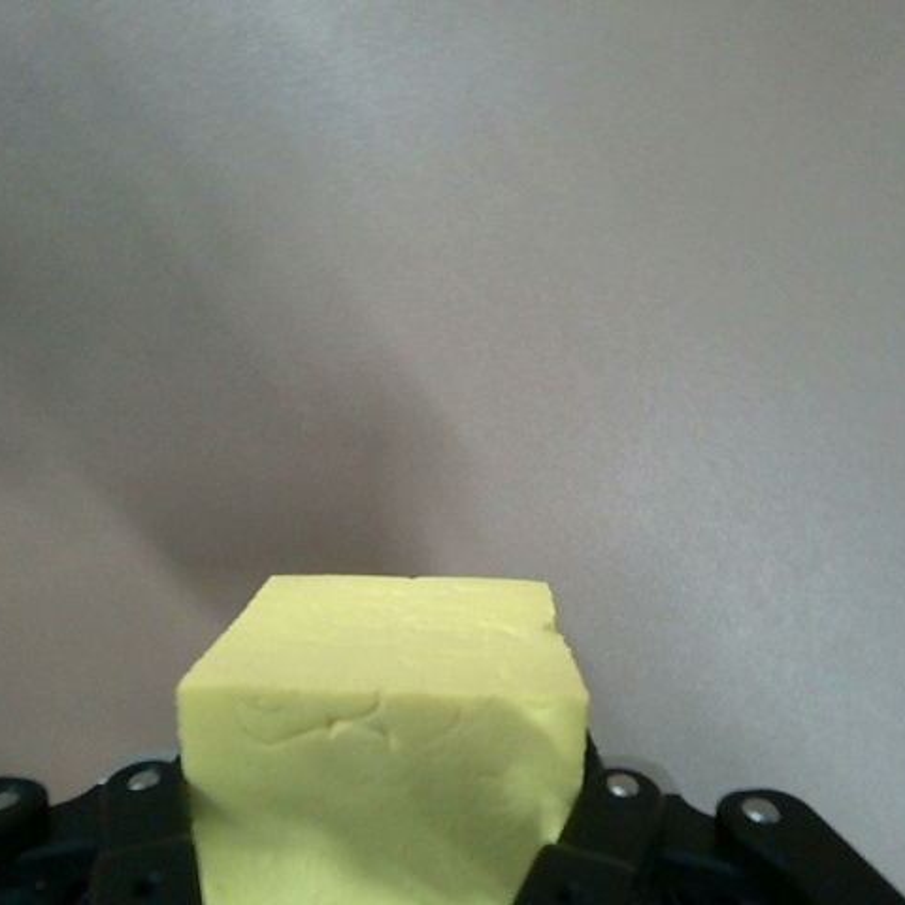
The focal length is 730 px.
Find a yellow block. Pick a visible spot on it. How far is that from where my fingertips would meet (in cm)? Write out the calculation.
Where the fingertips would meet: pixel (403, 736), depth ≈ 16.4 cm
Yellow block: pixel (381, 730), depth ≈ 11.1 cm
Forward = object depth - fingertip depth = 11.1 - 16.4 = -5.3 cm
Right of the fingertips ≈ 0.0 cm
Down from the fingertips ≈ -2.1 cm
Total distance = √(forward² + right² + down²) = √((-5.3)² + 0.0² + (-2.1)²) = 5.7 cm
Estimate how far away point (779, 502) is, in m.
0.229
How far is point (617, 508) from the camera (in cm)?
23.0
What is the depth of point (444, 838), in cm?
11.3
